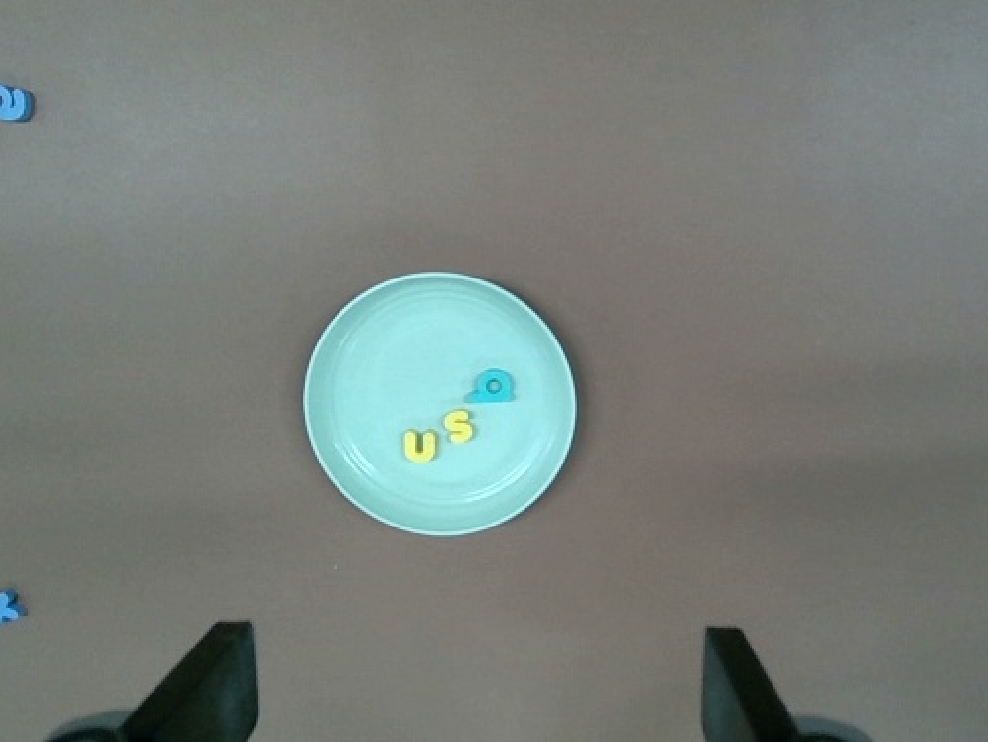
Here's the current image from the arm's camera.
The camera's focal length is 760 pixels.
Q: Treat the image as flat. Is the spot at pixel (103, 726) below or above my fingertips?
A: Below.
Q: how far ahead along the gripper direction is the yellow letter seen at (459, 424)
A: 41 centimetres.
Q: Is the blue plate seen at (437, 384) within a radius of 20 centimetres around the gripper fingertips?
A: No.
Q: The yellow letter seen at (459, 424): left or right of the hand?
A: Left.
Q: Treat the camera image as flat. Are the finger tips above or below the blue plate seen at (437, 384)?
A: Below.
